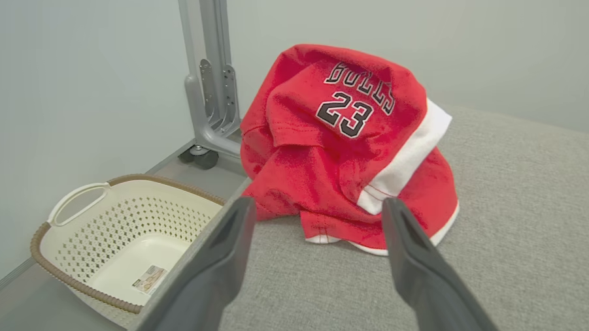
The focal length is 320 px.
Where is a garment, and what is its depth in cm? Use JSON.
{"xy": [344, 126], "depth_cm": 23.6}
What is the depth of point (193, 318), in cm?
6.7
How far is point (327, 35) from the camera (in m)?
0.748
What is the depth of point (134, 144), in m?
0.674
